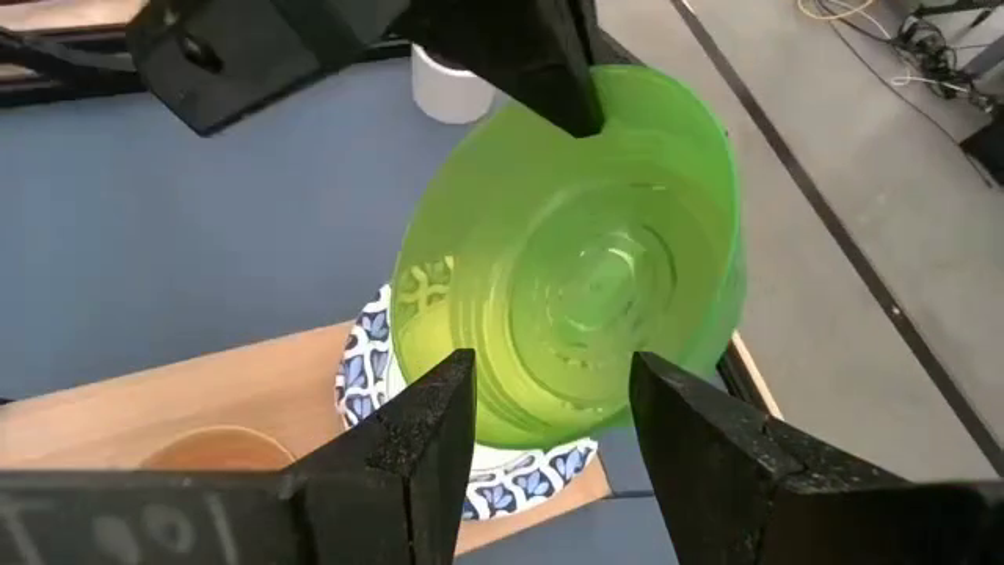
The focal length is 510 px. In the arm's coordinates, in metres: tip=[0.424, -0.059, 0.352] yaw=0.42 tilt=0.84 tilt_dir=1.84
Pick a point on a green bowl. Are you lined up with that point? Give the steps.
Green bowl: pixel (570, 269)
Going straight down, the gripper lands at: (509, 425)
Offset right in the picture ≈ 0.025 m
Offset up in the picture ≈ 0.061 m
Picture right, in the arm's axes = (cos(yaw), sin(yaw)) = (cos(0.42), sin(0.42)) = (0.913, 0.408)
Picture up, in the arm's axes = (-sin(yaw), cos(yaw)) = (-0.408, 0.913)
Move = offset right · picture right + offset up · picture up = 0.025 · (0.913, 0.408) + 0.061 · (-0.408, 0.913) = (-0.002, 0.066) m
Goal = tip + move = (0.424, -0.059) + (-0.002, 0.066) = (0.422, 0.007) m
Distance to move = √((-0.002)² + 0.066²) = 0.066 m
Lined up (within 0.02 m)? 0.066 ≥ 0.02, so no
